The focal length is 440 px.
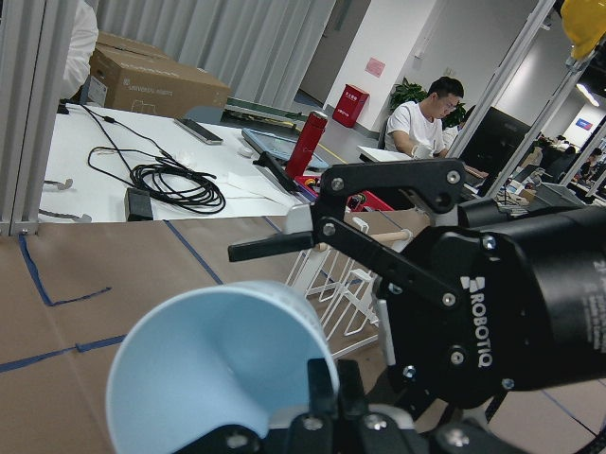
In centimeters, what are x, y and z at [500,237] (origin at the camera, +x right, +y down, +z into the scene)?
(8.0, 0.4, 17.9)

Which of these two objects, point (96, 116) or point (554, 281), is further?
point (96, 116)

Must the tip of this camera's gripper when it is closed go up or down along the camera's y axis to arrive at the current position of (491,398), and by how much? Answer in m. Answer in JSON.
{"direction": "down", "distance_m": 0.020}

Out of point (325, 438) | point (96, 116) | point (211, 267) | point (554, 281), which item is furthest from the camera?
point (96, 116)

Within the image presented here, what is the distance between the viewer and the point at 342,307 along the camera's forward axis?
780mm

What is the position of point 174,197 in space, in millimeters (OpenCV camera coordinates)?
(-300, -73, 1010)

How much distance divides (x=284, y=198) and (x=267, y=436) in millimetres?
1195

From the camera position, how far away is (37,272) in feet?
1.81

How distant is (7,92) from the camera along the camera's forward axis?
47.8cm

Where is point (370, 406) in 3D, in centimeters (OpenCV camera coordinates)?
(2.0, 5.4, 13.4)

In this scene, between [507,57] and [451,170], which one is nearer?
[451,170]

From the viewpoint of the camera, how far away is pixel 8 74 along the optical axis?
1.537 ft

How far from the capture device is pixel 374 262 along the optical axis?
0.18 metres

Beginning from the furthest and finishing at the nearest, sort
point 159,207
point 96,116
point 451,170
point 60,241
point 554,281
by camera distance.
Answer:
point 96,116
point 159,207
point 60,241
point 451,170
point 554,281

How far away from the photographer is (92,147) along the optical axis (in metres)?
1.06

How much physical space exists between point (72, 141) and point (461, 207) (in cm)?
106.9

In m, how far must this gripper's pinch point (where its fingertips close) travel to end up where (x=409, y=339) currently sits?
0.04

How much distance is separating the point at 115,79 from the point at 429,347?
2972 millimetres

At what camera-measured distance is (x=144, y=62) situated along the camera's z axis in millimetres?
2980

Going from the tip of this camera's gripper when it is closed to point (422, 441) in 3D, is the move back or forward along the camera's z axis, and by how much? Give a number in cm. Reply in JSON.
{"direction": "back", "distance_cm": 4.7}

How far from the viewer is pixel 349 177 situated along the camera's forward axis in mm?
180

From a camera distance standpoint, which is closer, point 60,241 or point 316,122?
point 60,241

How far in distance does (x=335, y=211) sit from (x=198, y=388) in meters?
0.10

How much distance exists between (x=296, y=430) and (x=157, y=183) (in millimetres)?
1009

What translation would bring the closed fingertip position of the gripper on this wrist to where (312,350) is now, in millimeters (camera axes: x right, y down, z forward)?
(-9, -1, 43)

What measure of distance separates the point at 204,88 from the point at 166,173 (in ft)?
7.68

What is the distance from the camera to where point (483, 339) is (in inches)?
7.31
